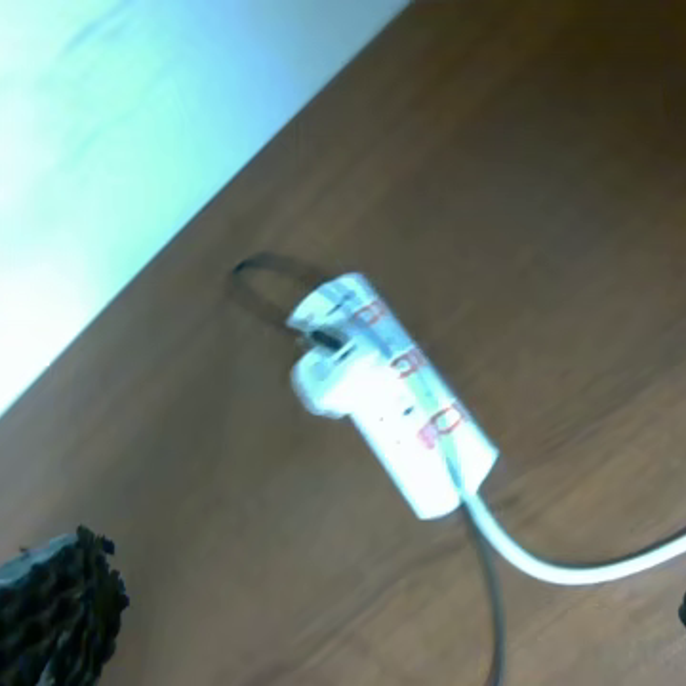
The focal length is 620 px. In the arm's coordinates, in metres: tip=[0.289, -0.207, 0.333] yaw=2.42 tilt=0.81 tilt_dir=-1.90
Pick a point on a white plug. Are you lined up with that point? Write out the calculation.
White plug: at (366, 380)
Spot straight below the gripper: (608, 544)
Error right in the picture ≈ -0.159 m
Error up in the picture ≈ 0.114 m
Picture right, in the arm's axes = (cos(yaw), sin(yaw)) = (cos(2.42), sin(2.42)) = (-0.751, 0.661)
Picture up, in the arm's axes = (-sin(yaw), cos(yaw)) = (-0.661, -0.751)
Move = error right × picture right + error up × picture up = -0.159 × (-0.751, 0.661) + 0.114 × (-0.661, -0.751) = (0.044, -0.191) m
New position = tip + move = (0.289, -0.207) + (0.044, -0.191) = (0.333, -0.398) m
Length of the move = √(0.044² + (-0.191)²) = 0.196 m
Lined up (within 0.02 m)? 0.196 ≥ 0.02, so no
